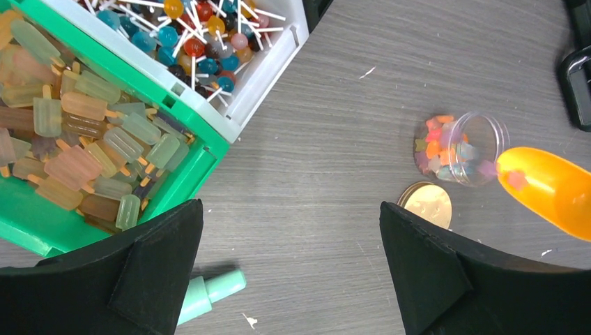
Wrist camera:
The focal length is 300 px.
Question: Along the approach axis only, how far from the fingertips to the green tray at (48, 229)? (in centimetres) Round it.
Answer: 1 centimetre

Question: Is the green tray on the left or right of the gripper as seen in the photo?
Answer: left

